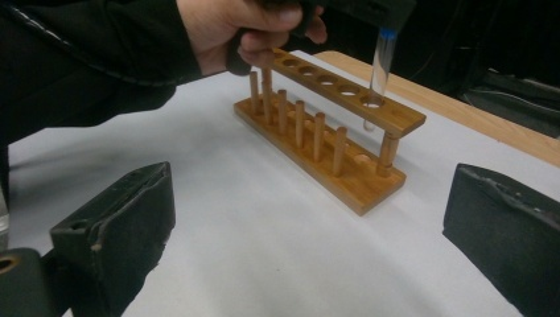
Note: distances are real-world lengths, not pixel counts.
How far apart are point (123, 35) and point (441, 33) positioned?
1.467 metres

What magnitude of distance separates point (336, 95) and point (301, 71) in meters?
0.072

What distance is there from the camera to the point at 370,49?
1518 mm

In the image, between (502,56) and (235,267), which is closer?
(235,267)

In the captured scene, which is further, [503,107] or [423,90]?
[503,107]

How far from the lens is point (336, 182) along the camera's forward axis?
28.7 cm

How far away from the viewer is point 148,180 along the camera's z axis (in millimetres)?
77

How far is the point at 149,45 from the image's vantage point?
22.8cm

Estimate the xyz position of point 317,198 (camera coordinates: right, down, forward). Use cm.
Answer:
(3.9, 4.1, 29.2)

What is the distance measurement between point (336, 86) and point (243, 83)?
0.241 m

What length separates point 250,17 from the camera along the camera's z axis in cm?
21.0

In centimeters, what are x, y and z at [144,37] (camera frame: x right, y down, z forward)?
(-10.6, -9.5, 22.5)

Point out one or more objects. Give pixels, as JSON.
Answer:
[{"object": "wooden test tube rack", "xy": [330, 124]}]

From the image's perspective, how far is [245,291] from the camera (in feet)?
0.726

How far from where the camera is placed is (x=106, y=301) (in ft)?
0.197

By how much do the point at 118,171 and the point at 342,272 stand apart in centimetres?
27.0

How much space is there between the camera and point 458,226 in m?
0.084

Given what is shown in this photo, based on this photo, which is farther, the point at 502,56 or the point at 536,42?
the point at 502,56
